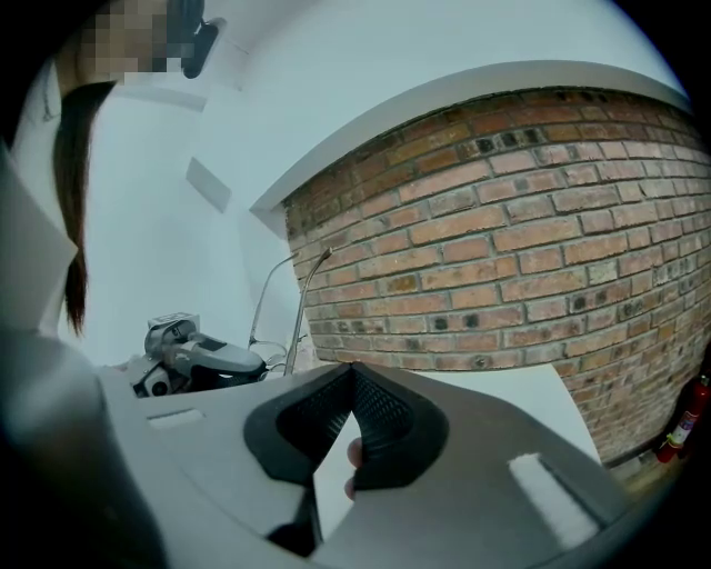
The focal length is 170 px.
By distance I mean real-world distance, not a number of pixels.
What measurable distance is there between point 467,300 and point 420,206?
0.268m

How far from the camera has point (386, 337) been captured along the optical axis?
0.500 m

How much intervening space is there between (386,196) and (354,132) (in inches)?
7.53

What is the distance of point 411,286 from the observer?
440 mm

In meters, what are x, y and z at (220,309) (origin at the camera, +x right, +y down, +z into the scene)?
(-0.459, 0.095, 0.474)

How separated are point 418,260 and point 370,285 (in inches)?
6.27

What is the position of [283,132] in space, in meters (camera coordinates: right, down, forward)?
(-0.225, -0.463, 0.396)

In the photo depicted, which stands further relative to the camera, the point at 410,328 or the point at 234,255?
the point at 234,255

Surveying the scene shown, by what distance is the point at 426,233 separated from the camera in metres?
0.403

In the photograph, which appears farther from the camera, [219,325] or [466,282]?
[219,325]

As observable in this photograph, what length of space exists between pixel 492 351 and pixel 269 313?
2.403 feet

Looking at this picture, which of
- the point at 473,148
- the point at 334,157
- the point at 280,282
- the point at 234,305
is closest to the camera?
the point at 473,148

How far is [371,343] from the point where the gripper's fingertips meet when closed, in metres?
0.455

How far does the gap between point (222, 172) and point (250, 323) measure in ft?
1.908

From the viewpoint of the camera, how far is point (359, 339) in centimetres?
55.6

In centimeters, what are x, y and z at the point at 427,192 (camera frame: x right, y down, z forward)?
(18.4, -23.0, 38.6)

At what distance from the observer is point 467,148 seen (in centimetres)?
31.1

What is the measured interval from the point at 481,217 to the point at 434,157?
0.198m

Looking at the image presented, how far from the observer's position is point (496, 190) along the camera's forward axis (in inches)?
11.83

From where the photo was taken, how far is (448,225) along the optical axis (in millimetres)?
372

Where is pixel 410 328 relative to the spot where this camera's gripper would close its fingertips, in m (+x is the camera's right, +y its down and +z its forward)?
(0.162, 0.081, 0.349)

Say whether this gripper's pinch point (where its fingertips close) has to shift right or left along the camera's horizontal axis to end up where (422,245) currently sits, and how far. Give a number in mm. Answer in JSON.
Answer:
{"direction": "right", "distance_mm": 181}

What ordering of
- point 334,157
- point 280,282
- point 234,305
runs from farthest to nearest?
1. point 280,282
2. point 234,305
3. point 334,157

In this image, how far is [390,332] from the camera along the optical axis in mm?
490

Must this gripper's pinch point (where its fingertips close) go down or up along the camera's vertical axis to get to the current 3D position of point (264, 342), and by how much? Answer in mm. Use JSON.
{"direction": "down", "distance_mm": 172}

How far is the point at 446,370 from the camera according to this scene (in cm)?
41.2

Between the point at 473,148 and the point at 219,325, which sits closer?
the point at 473,148
